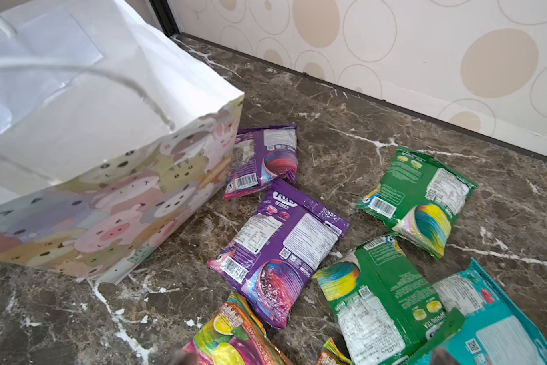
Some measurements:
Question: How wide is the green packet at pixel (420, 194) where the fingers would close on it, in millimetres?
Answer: 118

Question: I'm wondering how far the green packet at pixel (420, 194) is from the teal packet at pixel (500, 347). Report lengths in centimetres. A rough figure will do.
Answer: 20

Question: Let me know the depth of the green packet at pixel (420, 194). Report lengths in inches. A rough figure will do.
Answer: 16

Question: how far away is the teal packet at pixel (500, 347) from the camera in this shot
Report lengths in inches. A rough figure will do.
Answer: 12

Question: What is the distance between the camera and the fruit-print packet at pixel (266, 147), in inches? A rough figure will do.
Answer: 17

